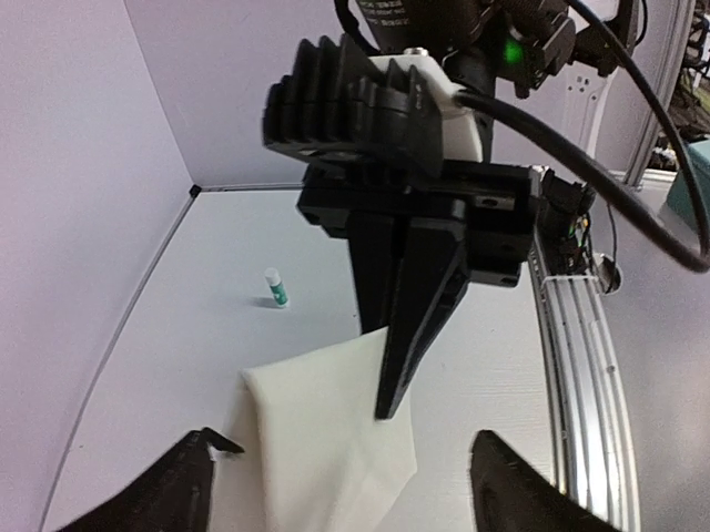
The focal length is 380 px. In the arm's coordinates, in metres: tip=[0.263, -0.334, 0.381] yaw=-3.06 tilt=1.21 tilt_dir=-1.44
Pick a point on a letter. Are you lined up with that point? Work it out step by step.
Letter: at (322, 443)
Going straight down, the gripper lands at: (358, 482)
Error right in the picture ≈ -0.008 m
Error up in the picture ≈ 0.009 m
Picture right, in the arm's axes = (cos(yaw), sin(yaw)) = (cos(-3.06), sin(-3.06)) = (-0.997, -0.082)
Picture up, in the arm's axes = (-sin(yaw), cos(yaw)) = (0.082, -0.997)
Move = error right * picture right + error up * picture up = -0.008 * (-0.997, -0.082) + 0.009 * (0.082, -0.997) = (0.009, -0.008) m
Target = tip + move = (0.263, -0.334) + (0.009, -0.008) = (0.272, -0.342) m
Distance to move = sqrt(0.009^2 + (-0.008)^2) = 0.012 m
Lined up (within 0.02 m)? 0.012 < 0.02, so yes
